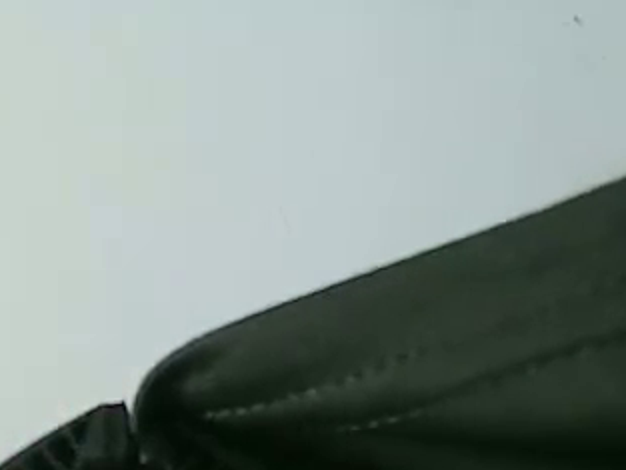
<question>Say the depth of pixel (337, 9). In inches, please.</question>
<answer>10.7 inches</answer>
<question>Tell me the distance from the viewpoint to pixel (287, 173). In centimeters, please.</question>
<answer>29.1 centimeters</answer>
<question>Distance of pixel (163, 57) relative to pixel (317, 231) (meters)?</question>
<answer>0.075 meters</answer>
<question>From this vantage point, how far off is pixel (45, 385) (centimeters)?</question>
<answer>32.5 centimeters</answer>
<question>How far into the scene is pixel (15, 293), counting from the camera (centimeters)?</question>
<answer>31.0 centimeters</answer>
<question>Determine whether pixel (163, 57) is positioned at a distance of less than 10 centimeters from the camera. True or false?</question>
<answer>false</answer>
